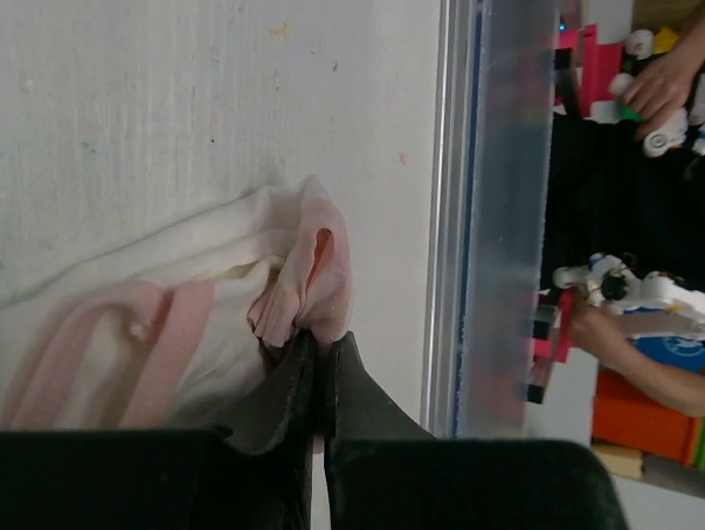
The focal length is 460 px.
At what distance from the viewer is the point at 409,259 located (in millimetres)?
244

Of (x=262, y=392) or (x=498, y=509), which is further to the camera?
(x=262, y=392)

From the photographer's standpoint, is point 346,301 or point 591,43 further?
point 591,43

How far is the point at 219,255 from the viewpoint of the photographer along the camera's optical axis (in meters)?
0.113

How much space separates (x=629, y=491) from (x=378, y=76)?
2.308 m

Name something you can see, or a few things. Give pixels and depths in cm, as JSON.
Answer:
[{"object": "underwear", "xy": [206, 296], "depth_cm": 10.0}]

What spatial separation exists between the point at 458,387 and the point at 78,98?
1.023 ft

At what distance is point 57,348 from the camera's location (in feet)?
0.265

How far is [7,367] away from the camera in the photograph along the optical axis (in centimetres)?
7.7

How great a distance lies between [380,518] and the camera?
0.099ft

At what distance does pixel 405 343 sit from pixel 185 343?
16.9 centimetres

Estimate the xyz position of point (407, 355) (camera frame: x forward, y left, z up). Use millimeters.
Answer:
(253, -30, -50)

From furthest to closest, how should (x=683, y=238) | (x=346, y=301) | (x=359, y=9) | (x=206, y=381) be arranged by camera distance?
1. (x=683, y=238)
2. (x=359, y=9)
3. (x=346, y=301)
4. (x=206, y=381)

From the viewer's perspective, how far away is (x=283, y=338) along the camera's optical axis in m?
0.127

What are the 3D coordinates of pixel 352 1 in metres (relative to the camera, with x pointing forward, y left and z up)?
(0.167, 0.000, 0.097)

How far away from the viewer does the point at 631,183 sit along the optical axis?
88.5cm

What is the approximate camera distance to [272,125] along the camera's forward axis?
5.26 inches
